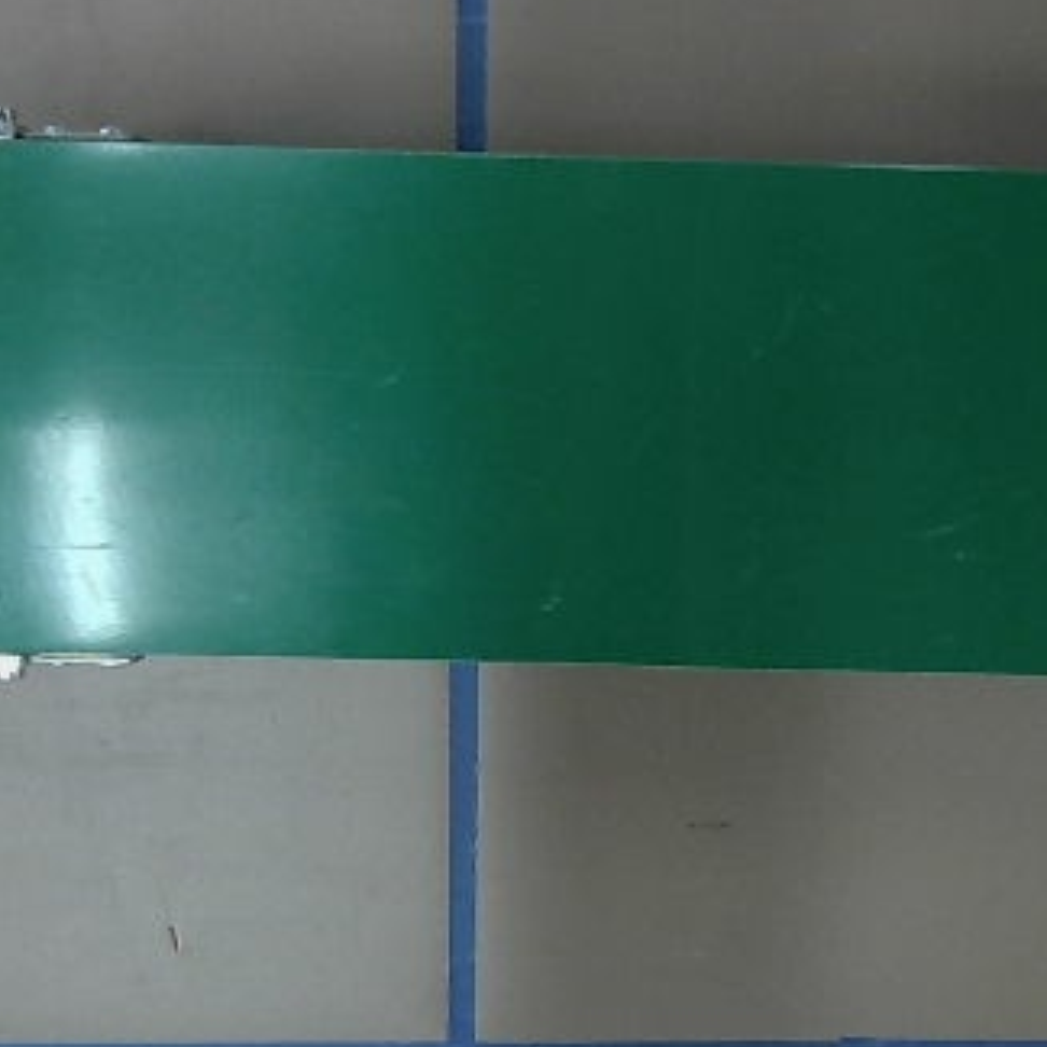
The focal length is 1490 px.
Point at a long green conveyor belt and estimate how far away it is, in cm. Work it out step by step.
Position in the image: (108, 399)
Endpoints: (619, 659), (628, 162)
Apparent size = sqrt((628 - 619)^2 + (659 - 162)^2) = 497 px
Actual size: about 14.6 cm
Depth = focal length * actual size / apparent size = 1490 * 14.6 / 497 = 43.8 cm
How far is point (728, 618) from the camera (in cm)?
44.9
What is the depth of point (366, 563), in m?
0.444
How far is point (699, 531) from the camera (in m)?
0.445
